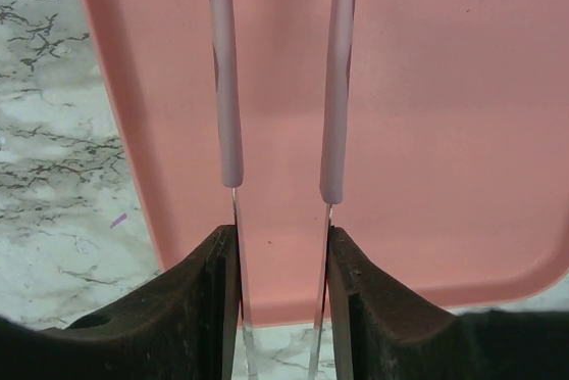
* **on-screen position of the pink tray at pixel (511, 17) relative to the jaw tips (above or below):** Above
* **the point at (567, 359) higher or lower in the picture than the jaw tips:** Lower
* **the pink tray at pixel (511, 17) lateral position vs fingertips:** Right by 92 millimetres
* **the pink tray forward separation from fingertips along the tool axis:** 83 millimetres
